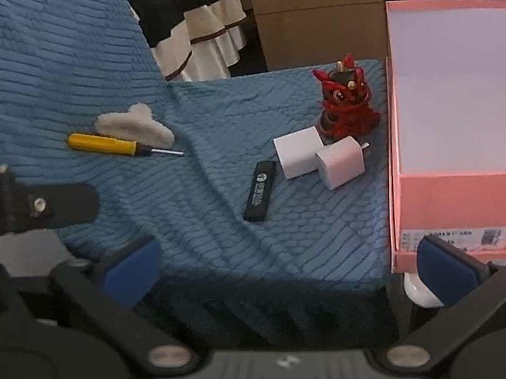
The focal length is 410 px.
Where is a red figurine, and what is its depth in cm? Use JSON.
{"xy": [344, 104], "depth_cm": 44.8}
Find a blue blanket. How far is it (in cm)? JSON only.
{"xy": [229, 154], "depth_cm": 51.2}
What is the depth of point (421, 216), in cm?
28.3
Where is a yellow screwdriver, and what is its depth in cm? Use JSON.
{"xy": [108, 144], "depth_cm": 49.2}
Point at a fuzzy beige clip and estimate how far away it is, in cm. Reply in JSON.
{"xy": [136, 126], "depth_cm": 53.1}
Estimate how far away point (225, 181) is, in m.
0.47
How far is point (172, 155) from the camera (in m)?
0.53
